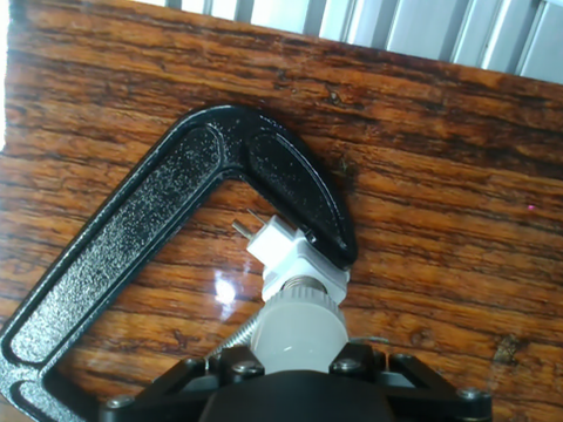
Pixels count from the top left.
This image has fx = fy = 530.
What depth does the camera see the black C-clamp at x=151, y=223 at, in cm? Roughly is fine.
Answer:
Approximately 34 centimeters.
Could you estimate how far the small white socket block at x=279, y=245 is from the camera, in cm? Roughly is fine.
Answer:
The camera is 34 centimeters from the small white socket block at x=279, y=245.
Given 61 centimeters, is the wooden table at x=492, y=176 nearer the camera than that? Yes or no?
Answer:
Yes.
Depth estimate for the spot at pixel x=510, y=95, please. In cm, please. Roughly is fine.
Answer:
Around 31 centimeters.
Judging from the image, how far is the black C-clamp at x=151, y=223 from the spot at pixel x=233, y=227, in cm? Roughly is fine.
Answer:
roughly 5 centimeters
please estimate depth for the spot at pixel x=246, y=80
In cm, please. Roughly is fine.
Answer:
About 32 centimeters.
